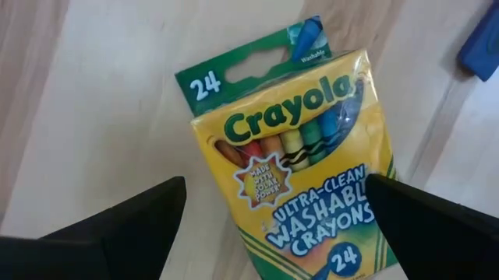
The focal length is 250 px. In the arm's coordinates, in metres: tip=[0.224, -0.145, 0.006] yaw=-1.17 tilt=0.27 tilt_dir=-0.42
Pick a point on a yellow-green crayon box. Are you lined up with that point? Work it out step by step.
Yellow-green crayon box: pixel (296, 162)
Spot straight below the gripper: (275, 186)
Gap right in the image ≈ 0.004 m
Gap up in the image ≈ 0.014 m
Image right, in the arm's axes = (cos(yaw), sin(yaw)) = (cos(-1.17), sin(-1.17)) = (0.390, -0.921)
Image up, in the arm's axes = (-sin(yaw), cos(yaw)) = (0.921, 0.390)
Move = gap right × image right + gap up × image up = 0.004 × (0.390, -0.921) + 0.014 × (0.921, 0.390) = (0.014, 0.002) m
Target = tip + move = (0.224, -0.145) + (0.014, 0.002) = (0.238, -0.143) m
Distance to move = √(0.014² + 0.002²) = 0.014 m
Lined up (within 0.02 m)? 0.014 < 0.02, so yes
